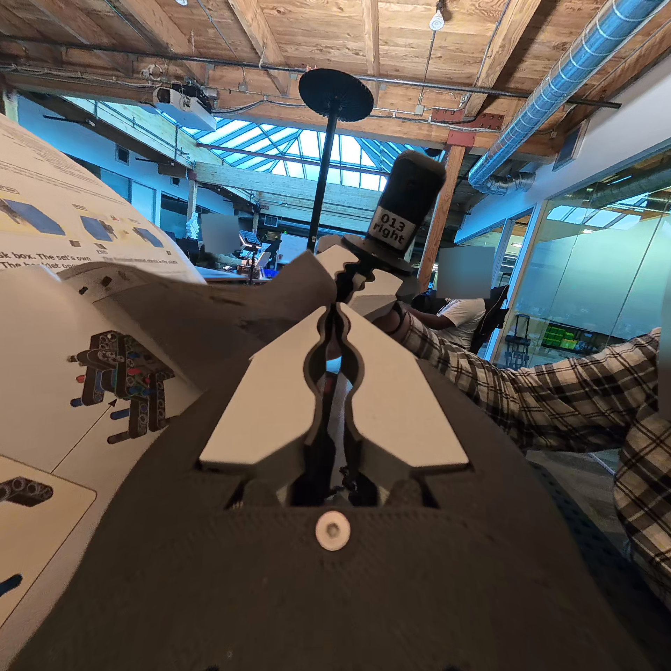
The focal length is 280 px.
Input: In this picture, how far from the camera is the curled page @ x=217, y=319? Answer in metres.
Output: 0.147 m
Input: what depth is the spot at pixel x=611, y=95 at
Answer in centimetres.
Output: 279.1 cm
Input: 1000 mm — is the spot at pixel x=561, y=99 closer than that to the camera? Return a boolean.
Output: false
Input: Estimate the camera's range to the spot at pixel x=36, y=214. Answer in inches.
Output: 7.6 in
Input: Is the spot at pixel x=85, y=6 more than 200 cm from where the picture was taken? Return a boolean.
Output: true
